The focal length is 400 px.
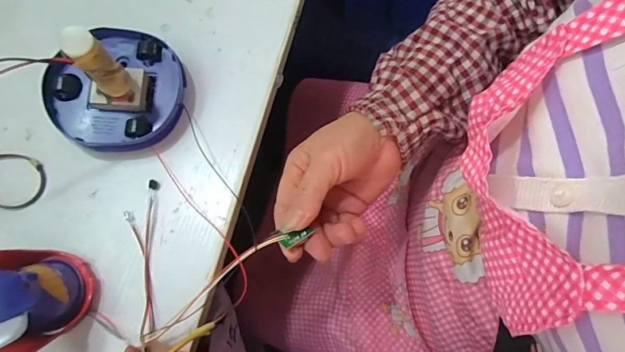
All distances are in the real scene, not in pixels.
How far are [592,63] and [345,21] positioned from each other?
1.719 feet

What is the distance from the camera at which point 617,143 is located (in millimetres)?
209

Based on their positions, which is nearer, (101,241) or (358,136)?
(358,136)

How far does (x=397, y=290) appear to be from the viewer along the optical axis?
0.436m

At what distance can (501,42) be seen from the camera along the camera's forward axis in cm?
33.2

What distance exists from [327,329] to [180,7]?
38.2cm

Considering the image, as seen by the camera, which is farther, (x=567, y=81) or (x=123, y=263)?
(x=123, y=263)

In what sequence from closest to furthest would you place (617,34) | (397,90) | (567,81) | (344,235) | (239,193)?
(617,34) → (567,81) → (344,235) → (397,90) → (239,193)

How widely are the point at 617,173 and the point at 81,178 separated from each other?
376 millimetres

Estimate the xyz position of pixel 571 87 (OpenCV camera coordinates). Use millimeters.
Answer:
(148, -50, 230)

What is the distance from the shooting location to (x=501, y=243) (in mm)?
253

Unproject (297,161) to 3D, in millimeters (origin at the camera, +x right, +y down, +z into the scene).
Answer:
(-12, -11, 311)

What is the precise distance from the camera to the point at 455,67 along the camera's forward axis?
0.329 meters

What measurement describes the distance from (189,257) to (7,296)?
0.119 metres

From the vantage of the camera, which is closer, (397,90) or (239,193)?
(397,90)

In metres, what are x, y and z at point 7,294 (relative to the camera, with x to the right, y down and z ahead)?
(-0.197, 0.077, 0.262)

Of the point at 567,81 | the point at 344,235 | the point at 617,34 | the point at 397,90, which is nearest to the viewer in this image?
the point at 617,34

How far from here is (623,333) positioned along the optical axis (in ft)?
0.600

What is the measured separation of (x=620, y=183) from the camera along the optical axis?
19.7 centimetres

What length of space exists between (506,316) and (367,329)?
228 millimetres

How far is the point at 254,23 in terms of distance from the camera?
0.388 metres

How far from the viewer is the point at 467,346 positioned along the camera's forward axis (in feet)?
1.213

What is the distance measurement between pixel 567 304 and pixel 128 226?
0.308 meters
